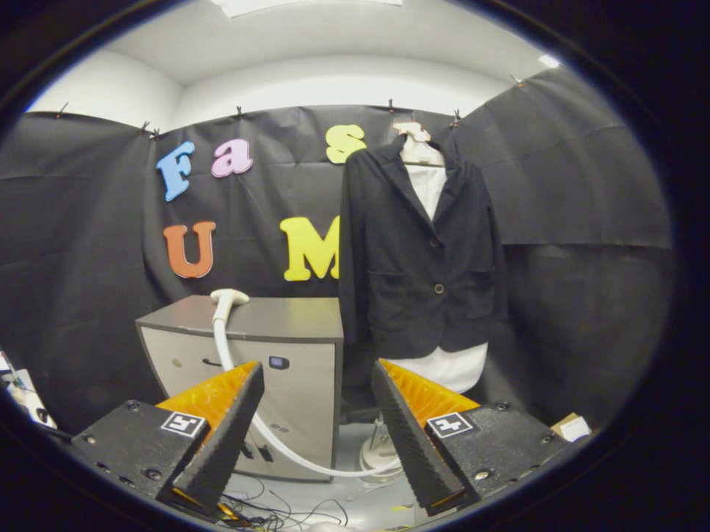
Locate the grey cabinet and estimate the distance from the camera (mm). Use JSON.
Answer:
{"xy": [258, 319], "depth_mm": 527}

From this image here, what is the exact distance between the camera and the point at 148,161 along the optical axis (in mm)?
818

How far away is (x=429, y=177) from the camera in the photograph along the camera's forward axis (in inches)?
22.92

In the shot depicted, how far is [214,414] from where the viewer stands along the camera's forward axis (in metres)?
0.07

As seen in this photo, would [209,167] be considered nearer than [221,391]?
No

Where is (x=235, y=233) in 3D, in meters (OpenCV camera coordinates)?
(-0.521, -0.167, 0.948)

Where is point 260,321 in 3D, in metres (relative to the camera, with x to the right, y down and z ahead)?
(-0.218, 0.151, 0.512)

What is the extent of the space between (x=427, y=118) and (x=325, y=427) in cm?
162.4

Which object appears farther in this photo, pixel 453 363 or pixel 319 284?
pixel 319 284

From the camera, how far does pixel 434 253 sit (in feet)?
1.87

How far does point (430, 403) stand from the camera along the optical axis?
94 mm

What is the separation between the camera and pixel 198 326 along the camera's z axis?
0.43 metres

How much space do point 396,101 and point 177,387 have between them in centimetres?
171.0

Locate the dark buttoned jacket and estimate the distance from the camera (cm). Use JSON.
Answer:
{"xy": [421, 258], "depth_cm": 56.5}

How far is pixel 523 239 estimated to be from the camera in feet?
2.32

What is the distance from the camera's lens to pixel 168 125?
813 millimetres

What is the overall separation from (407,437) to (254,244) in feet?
3.36

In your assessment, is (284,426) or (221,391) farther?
(284,426)

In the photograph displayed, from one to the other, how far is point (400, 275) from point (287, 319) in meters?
0.29
